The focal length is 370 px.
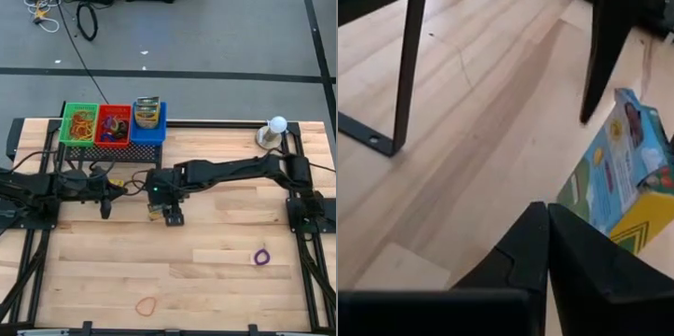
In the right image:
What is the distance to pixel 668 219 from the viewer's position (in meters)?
0.181

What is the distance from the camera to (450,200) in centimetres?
25.3

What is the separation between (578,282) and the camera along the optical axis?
2.80 inches

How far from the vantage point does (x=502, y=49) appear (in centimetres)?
41.3

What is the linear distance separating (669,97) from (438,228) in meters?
0.354

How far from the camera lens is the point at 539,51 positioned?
433 millimetres

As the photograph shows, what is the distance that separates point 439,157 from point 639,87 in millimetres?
287

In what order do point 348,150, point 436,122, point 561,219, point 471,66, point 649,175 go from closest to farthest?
point 561,219 → point 649,175 → point 348,150 → point 436,122 → point 471,66

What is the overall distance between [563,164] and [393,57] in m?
0.187

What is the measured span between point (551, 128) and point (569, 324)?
27.1 centimetres

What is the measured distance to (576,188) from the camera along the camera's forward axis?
9.62 inches

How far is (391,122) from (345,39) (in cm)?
11.6

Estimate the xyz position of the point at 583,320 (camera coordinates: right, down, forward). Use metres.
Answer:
(0.015, 0.029, 0.069)

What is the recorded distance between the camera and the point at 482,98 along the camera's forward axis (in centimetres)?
34.0

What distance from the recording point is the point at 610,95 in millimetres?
412

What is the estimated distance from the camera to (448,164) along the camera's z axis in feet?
0.898

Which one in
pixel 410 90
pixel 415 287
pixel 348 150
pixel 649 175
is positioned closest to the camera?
pixel 649 175

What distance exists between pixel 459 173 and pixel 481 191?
0.022 meters

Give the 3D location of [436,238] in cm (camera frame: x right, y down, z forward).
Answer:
(-4.3, 4.4, 23.1)

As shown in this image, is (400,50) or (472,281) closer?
(472,281)

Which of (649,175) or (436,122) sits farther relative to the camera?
(436,122)

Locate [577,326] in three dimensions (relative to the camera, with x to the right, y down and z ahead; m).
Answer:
(0.014, 0.032, 0.073)

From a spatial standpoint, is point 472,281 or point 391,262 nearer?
point 472,281
